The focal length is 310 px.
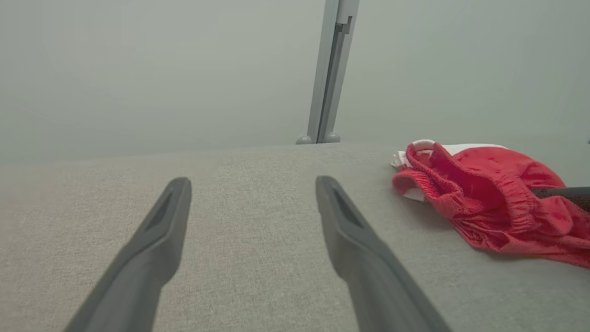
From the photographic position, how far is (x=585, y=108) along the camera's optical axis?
949mm

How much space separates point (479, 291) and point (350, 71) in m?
0.55

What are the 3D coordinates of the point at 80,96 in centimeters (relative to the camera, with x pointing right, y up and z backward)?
(-38.6, 12.4, -52.0)

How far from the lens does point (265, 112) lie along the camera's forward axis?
0.67 metres

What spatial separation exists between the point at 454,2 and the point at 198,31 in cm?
53.8

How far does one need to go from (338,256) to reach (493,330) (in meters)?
0.17

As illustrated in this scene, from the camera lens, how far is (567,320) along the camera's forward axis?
0.704 feet

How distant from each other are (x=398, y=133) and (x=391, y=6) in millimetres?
300

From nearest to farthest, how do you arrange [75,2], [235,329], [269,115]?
[235,329]
[75,2]
[269,115]

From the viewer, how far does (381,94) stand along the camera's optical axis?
0.75 meters

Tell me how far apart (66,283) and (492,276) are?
0.927 ft

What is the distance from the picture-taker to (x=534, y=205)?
243 millimetres

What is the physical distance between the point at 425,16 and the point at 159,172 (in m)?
0.64

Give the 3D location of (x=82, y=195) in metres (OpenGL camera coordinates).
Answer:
(-0.191, -0.028, -0.265)

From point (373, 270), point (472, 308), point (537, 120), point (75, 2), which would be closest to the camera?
point (373, 270)

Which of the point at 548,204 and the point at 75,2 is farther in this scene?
the point at 75,2

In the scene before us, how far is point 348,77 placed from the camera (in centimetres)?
70.1

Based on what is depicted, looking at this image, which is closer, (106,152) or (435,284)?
(435,284)

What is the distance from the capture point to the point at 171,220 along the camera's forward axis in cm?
8.0

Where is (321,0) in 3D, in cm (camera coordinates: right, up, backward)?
(5.1, 31.5, -58.7)

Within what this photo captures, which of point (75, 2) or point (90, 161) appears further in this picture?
point (75, 2)

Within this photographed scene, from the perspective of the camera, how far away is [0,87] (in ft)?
1.52

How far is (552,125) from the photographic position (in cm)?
94.9
